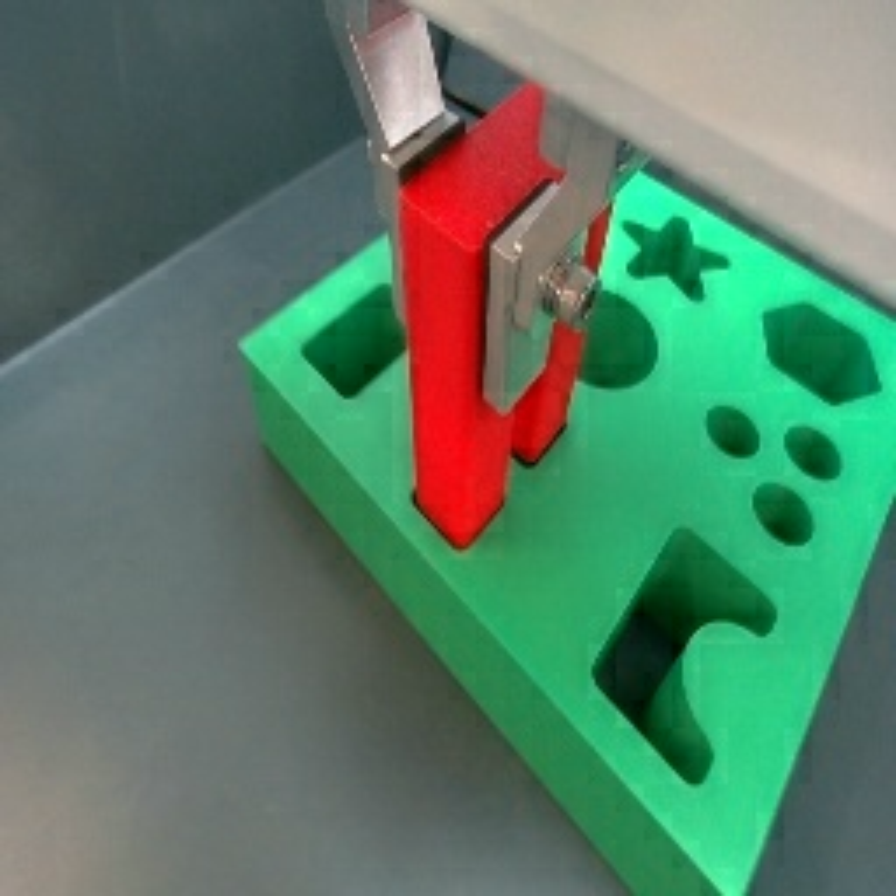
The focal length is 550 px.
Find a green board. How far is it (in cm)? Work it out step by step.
Location: (656, 610)
Opposite edges: (441, 659), (865, 310)
Span in pixels = sqrt((865 - 441)^2 + (659 - 310)^2) = 549 px
True span ≈ 23.6 cm
Distance from the camera = focal length * true span / span in pixels = 550 * 23.6 / 549 = 23.6 cm
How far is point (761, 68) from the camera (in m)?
0.06
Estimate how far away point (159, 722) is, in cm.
20.4
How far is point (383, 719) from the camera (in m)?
0.21
